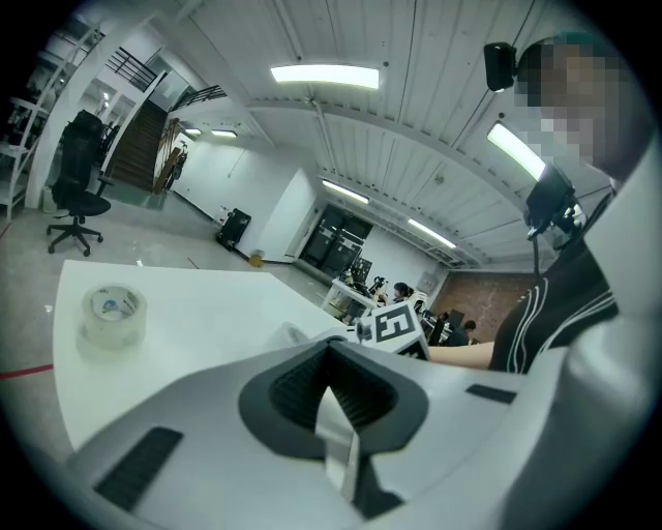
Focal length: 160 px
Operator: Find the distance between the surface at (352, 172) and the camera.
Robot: I'd say 2.79 metres.
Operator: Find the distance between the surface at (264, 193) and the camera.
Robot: I'd say 2.69 metres.
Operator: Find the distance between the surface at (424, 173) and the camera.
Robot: I'd say 1.78 metres.
